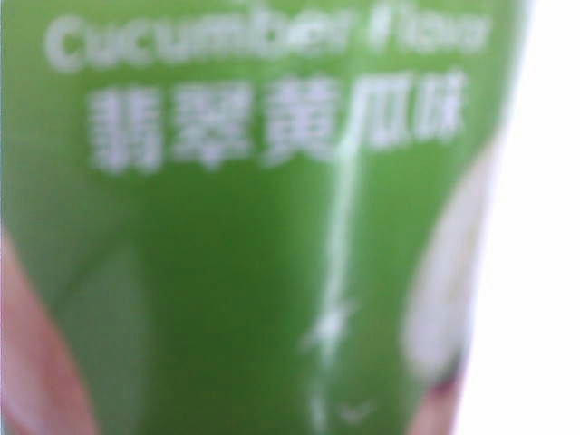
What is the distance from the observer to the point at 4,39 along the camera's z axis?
0.160 ft
